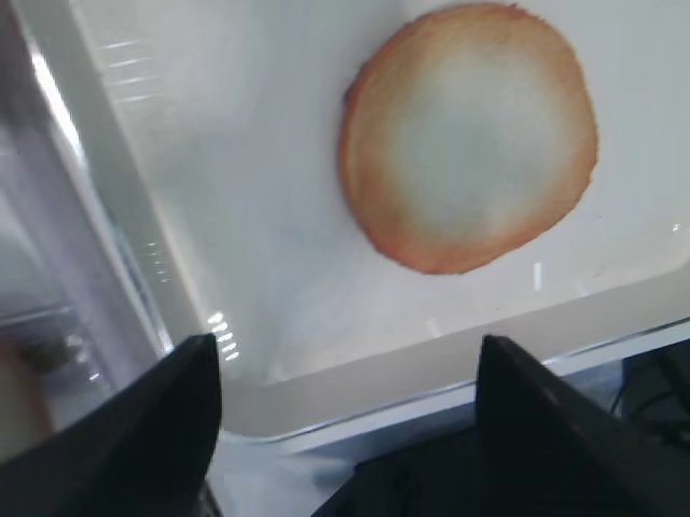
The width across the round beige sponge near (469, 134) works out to 10.0 centimetres.
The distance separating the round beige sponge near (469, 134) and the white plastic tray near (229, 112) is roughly 9.0 centimetres.
